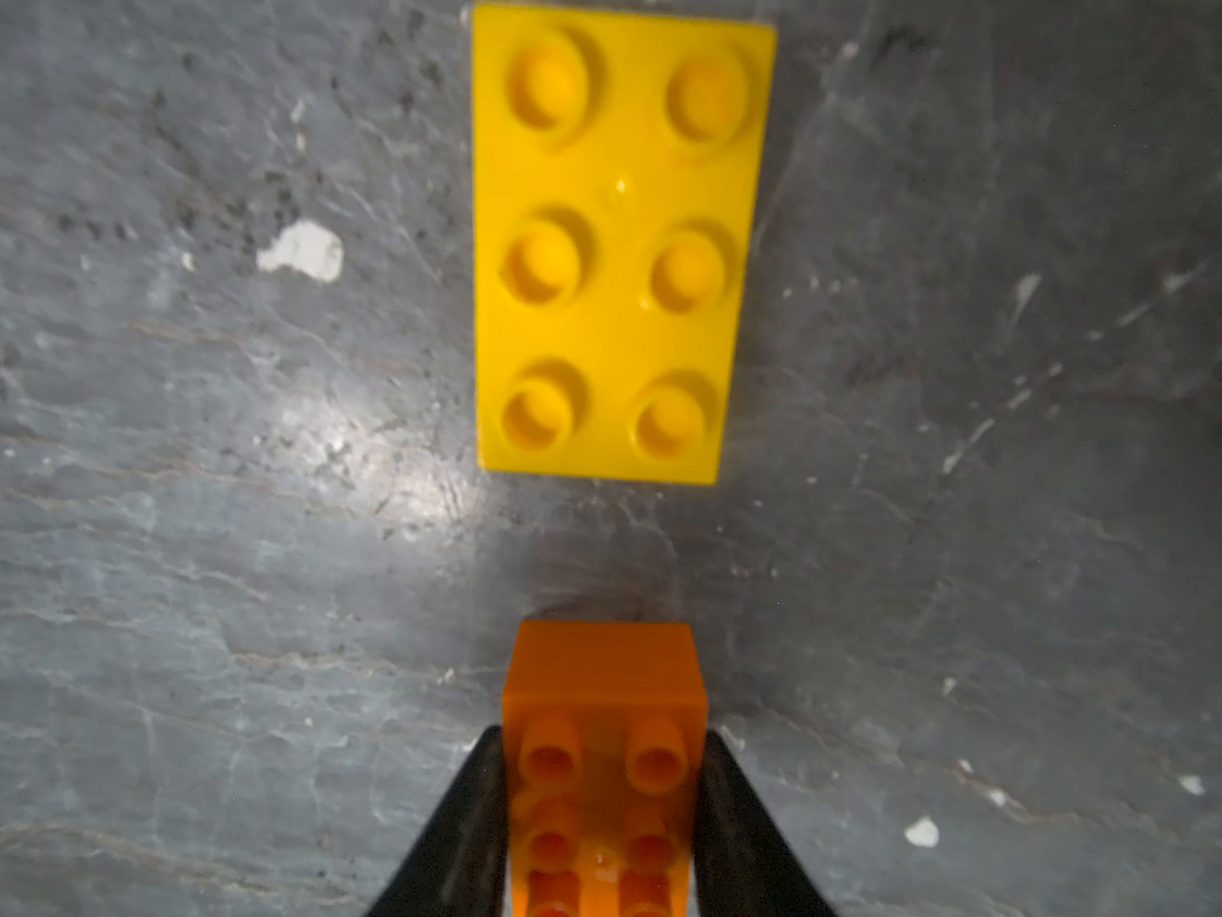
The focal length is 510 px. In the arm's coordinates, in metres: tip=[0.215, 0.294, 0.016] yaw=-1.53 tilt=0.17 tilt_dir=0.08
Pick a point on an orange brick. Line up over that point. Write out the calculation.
Orange brick: at (606, 692)
Spot straight below the gripper: (613, 753)
Offset right in the image ~ -0.001 m
Offset up in the image ~ 0.020 m
Image right, in the arm's axes = (cos(yaw), sin(yaw)) = (cos(-1.53), sin(-1.53)) = (0.041, -0.999)
Image up, in the arm's axes = (-sin(yaw), cos(yaw)) = (0.999, 0.041)
Move = offset right * image right + offset up * image up = -0.001 * (0.041, -0.999) + 0.020 * (0.999, 0.041) = (0.020, 0.002) m
New position = tip + move = (0.215, 0.294) + (0.020, 0.002) = (0.235, 0.296) m
Length of the move = sqrt(0.020**2 + 0.002**2) = 0.02010 m
Lined up to begin with (within 0.02 m)? 0.02010 >= 0.02, so no
